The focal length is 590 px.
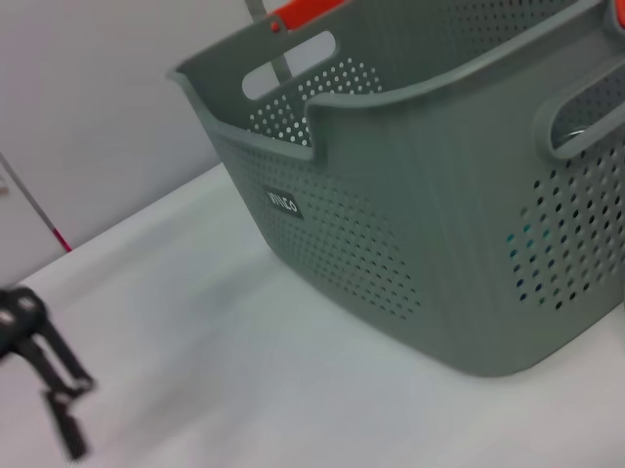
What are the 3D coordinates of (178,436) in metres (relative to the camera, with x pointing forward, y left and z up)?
(0.427, 0.100, -0.143)

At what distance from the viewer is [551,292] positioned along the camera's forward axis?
1.073ft

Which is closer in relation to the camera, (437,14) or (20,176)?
(437,14)

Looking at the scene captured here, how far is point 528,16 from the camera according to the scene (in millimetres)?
473

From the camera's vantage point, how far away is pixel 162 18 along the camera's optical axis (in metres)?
0.792

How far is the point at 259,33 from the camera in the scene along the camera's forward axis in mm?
556

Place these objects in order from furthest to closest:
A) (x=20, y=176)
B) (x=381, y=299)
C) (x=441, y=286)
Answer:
1. (x=20, y=176)
2. (x=381, y=299)
3. (x=441, y=286)

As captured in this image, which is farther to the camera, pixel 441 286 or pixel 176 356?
pixel 176 356

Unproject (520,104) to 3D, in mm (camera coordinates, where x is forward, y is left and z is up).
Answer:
(263, -89, 59)

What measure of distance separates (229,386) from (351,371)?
9.9 centimetres

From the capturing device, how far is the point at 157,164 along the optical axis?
2.790 ft

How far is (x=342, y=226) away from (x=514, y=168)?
11.6 cm

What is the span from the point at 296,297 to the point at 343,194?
0.645 ft

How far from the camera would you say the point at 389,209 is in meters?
0.303

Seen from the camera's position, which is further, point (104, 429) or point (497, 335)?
point (104, 429)

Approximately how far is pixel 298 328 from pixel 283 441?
0.109m

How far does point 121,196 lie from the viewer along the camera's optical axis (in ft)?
2.751

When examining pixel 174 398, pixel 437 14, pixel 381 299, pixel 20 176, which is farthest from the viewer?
pixel 20 176

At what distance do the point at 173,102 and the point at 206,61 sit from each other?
1.045ft

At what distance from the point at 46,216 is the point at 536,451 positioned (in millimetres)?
697

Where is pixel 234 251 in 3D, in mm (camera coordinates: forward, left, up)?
(625, 88, -15)

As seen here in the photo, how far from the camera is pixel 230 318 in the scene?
0.523 meters

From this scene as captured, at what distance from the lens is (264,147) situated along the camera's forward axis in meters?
0.367
